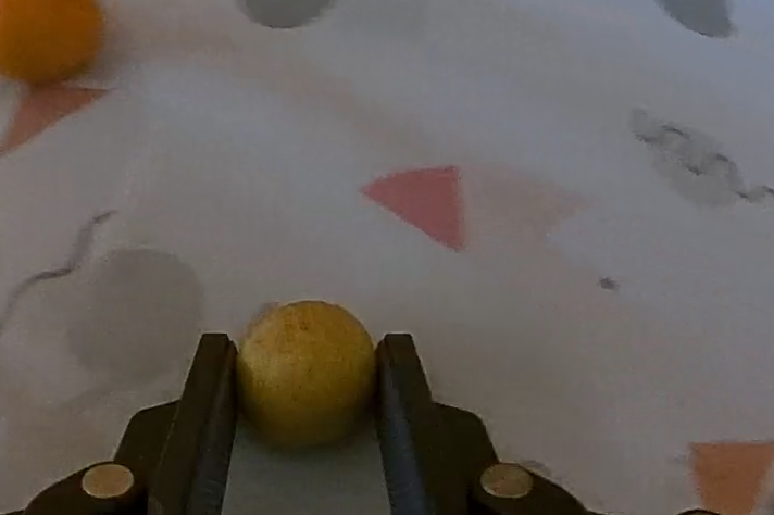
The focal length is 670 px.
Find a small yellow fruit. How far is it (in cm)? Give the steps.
Pixel: (306, 386)
Edge pixels: (307, 300), (307, 450)
Span in the image = 450 - 300 = 150 px
True span ≈ 2.6 cm
Distance from the camera = focal length × true span / span in the image = 670 × 2.6 / 150 = 11.6 cm
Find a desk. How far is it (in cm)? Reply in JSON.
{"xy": [535, 91], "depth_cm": 17.7}
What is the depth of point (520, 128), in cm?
16.8
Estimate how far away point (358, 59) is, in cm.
18.4
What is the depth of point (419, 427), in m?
0.090
